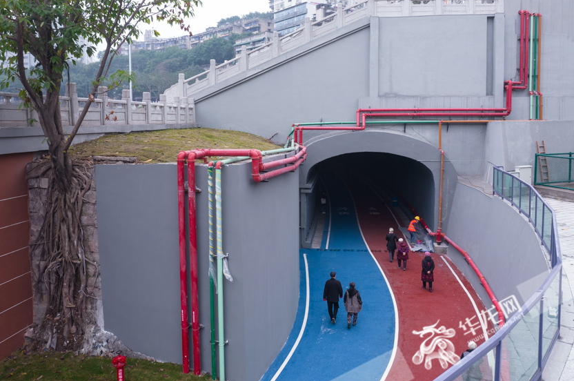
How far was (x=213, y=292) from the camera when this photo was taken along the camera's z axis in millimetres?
10161

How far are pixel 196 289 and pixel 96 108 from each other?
24.8 ft

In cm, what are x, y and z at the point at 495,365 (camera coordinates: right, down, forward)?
(217, 182, 489)

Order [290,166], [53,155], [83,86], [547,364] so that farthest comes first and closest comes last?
[83,86] > [290,166] > [53,155] > [547,364]

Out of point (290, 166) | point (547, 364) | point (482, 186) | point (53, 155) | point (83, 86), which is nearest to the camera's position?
point (547, 364)

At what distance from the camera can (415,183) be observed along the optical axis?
1055 inches

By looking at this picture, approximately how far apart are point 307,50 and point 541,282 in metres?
17.6

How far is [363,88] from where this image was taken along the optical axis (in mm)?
24242

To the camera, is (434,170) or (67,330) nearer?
(67,330)

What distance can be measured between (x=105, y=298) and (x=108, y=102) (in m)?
6.70

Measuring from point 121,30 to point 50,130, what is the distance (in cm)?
312

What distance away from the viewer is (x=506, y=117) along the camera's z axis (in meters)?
24.1

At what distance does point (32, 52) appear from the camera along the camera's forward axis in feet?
35.6

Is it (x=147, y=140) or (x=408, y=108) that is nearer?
(x=147, y=140)

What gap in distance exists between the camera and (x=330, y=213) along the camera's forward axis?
95.5ft

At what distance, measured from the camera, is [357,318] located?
46.7 feet

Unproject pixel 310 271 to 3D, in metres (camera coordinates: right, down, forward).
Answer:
(0.97, 3.28, 19.08)

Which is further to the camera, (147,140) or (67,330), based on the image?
(147,140)

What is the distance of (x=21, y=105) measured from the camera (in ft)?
37.4

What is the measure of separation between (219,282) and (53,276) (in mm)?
4536

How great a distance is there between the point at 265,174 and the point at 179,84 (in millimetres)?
15333

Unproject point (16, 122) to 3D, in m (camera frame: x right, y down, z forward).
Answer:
(-6.74, -1.69, 11.77)

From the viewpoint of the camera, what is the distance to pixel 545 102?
2466 cm
